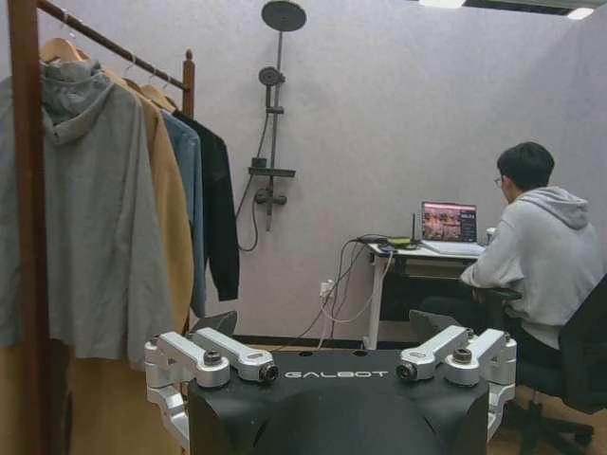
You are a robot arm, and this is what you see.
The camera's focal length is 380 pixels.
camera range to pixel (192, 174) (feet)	3.9
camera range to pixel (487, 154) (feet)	7.8
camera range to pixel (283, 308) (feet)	8.0
